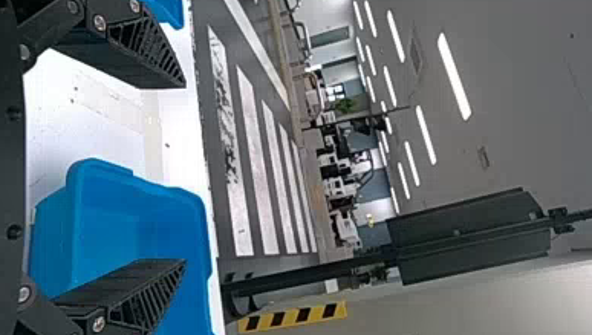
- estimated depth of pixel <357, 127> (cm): 735.0
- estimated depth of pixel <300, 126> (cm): 744.2
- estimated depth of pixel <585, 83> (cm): 223.9
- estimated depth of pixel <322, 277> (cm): 167.4
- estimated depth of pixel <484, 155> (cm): 420.1
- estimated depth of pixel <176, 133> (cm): 64.2
